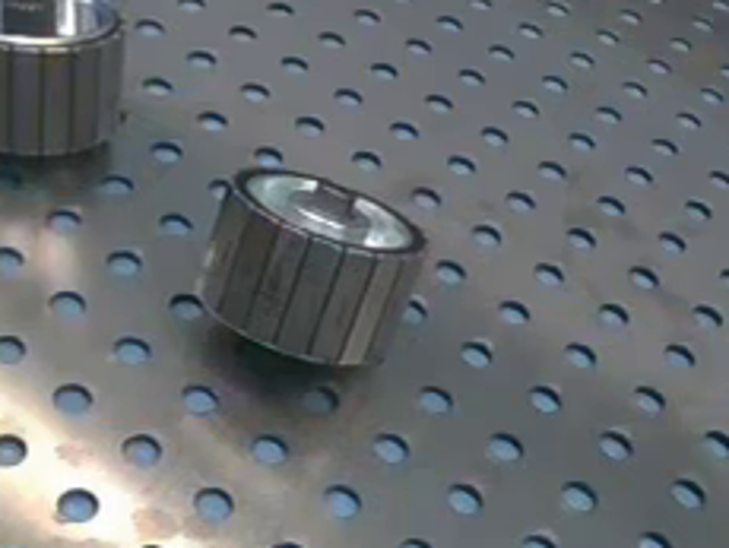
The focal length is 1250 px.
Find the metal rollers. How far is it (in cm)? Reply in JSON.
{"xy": [312, 267], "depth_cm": 22.2}
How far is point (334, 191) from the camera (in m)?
0.241
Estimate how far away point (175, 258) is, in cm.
26.0
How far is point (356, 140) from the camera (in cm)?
30.1
